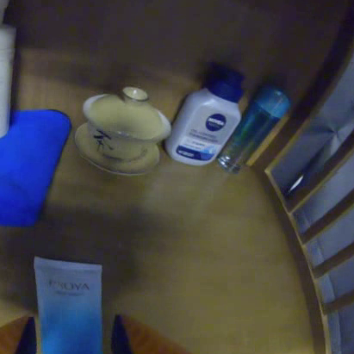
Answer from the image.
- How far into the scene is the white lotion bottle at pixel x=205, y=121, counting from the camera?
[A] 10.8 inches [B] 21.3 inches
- A
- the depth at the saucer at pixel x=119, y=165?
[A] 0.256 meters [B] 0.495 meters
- A
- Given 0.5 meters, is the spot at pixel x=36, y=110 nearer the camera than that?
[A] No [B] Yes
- B
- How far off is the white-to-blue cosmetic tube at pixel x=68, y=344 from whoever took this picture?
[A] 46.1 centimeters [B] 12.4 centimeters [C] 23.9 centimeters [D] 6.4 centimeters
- B
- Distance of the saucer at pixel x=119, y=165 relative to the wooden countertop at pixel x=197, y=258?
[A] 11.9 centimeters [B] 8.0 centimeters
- A
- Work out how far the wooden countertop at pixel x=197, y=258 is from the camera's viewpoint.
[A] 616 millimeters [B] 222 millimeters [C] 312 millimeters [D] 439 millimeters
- B
